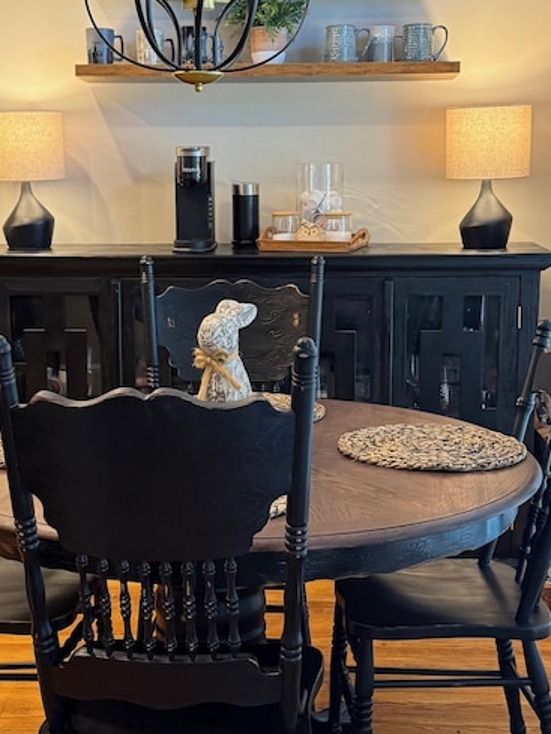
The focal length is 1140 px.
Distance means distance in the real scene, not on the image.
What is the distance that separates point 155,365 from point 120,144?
1.44 meters

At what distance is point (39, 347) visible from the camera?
12.5ft

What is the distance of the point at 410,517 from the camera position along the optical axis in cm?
198

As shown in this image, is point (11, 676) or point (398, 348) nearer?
point (11, 676)

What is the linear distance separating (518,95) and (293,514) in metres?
2.79

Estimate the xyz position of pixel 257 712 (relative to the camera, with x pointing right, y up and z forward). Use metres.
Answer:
(-0.03, -0.58, 1.92)

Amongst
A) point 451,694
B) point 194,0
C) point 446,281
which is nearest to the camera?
point 194,0

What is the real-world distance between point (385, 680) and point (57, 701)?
2.98 ft

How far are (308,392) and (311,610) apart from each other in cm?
217

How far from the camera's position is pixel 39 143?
387cm

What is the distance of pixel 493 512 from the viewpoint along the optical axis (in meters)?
2.02

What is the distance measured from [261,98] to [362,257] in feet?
2.65

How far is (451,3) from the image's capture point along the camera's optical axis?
159 inches

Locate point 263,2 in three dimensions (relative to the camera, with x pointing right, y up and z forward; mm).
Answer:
(-40, 1193, 3733)

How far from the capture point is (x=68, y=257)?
3.72 m

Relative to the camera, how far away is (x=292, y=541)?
1738mm

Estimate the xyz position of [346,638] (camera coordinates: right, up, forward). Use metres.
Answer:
(0.16, -0.62, 2.60)

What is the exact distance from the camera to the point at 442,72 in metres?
3.93

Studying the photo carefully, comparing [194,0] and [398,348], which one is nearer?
[194,0]

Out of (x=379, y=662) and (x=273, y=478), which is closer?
(x=273, y=478)

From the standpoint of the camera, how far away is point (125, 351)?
3806 mm

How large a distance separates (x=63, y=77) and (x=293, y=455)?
283 centimetres

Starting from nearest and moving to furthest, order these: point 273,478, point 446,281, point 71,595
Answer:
point 273,478 → point 71,595 → point 446,281
